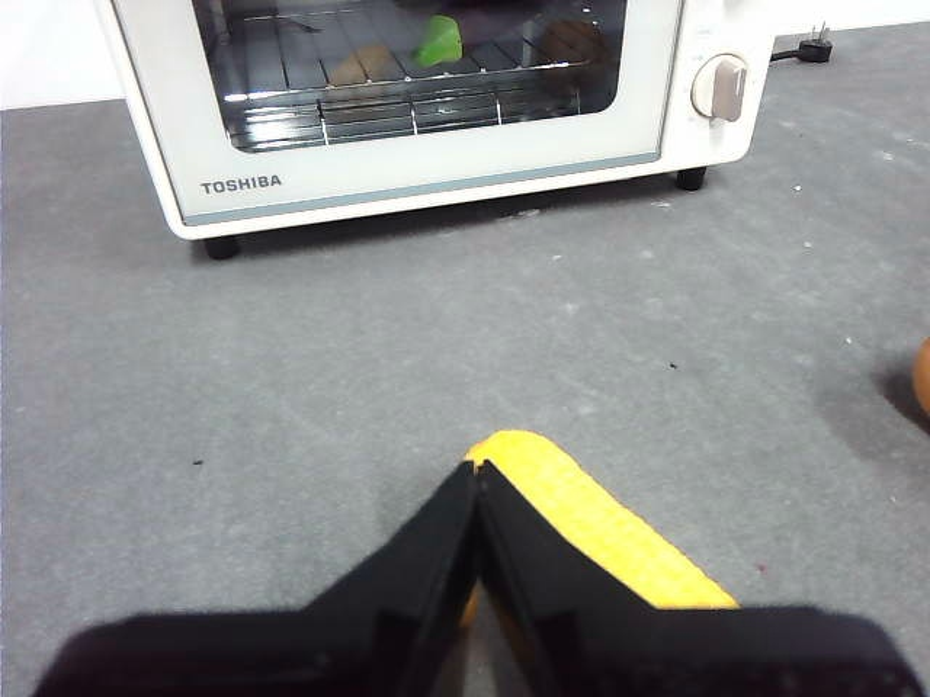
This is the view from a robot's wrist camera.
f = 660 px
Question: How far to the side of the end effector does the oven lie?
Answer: Roughly 0.025 m left.

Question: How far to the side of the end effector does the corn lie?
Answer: Roughly 0.032 m right.

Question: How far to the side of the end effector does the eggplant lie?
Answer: Roughly 0.021 m left.

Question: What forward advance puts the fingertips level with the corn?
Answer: 0.050 m forward.

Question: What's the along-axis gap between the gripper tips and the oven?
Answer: 0.294 m forward.

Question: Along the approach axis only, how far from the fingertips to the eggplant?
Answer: 0.281 m.

